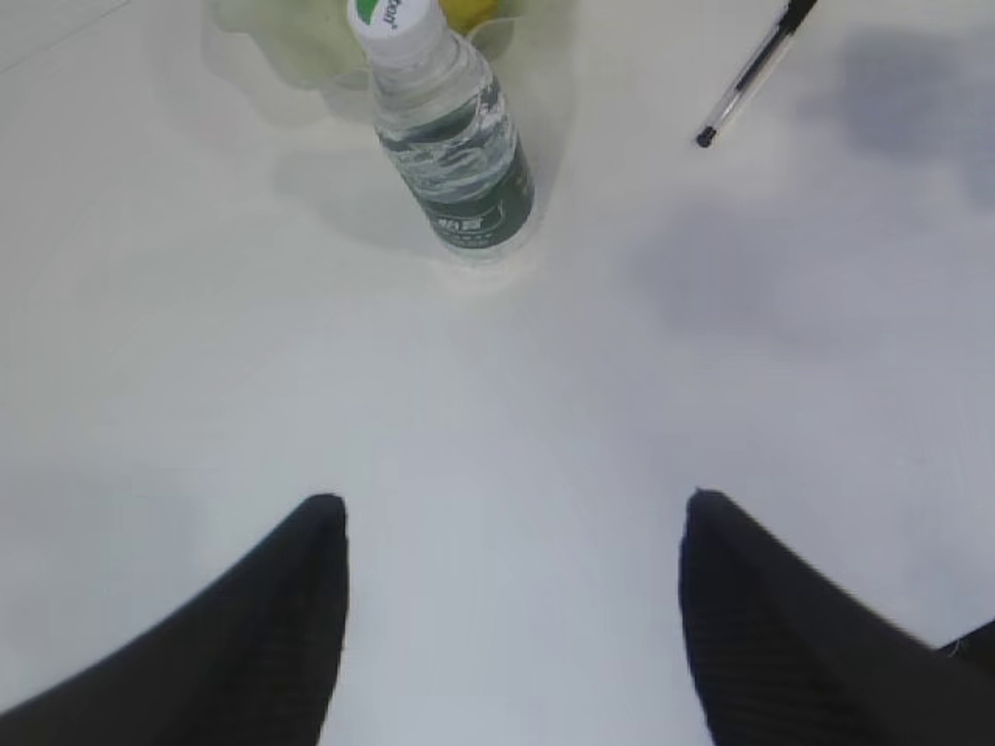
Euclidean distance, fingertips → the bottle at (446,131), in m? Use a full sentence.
From the fingertips, the distance to the bottle at (446,131) comes to 0.225 m.
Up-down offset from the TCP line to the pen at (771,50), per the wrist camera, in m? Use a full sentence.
The up/down offset of the pen at (771,50) from the tool axis, in the gripper's own frame, is 0.074 m up.
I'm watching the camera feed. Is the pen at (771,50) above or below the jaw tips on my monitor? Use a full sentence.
In the shot, the pen at (771,50) is above the jaw tips.
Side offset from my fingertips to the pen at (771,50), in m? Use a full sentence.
The side-to-side move that centers the gripper on the pen at (771,50) is 0.149 m right.
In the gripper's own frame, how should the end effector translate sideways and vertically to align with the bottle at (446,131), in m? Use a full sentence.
Aligning the claw with the bottle at (446,131) in the gripper's own frame takes 0.025 m left and 0.044 m up.
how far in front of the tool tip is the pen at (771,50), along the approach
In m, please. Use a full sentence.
For the fingertips to be even with the pen at (771,50), the arm must advance 0.365 m.
